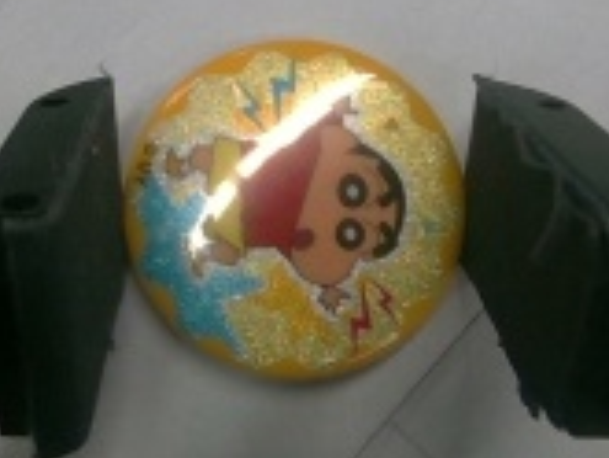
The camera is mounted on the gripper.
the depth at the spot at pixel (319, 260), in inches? 4 in or so.
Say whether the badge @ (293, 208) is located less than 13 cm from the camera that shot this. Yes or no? Yes
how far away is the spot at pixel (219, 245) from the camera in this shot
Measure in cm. It's about 10 cm away.
